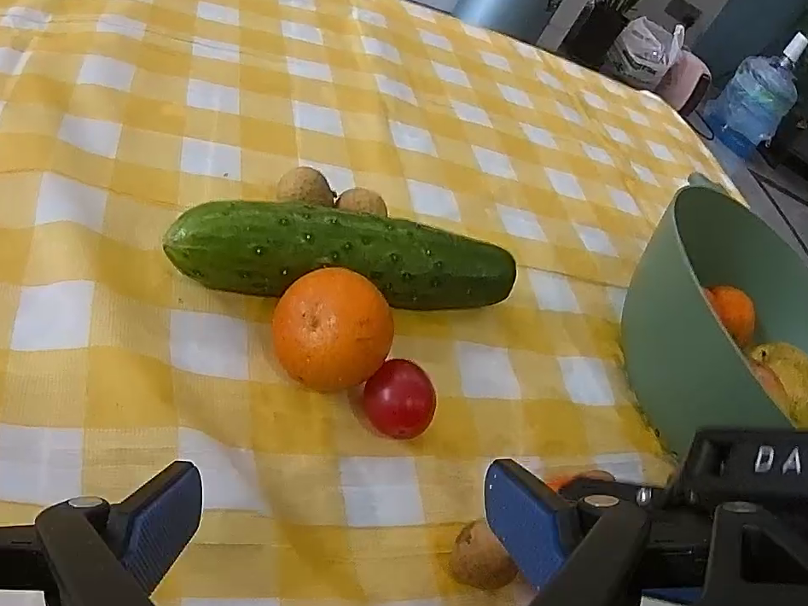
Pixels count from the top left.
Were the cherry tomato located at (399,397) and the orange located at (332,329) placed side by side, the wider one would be the orange.
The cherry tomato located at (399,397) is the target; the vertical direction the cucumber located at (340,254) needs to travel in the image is down.
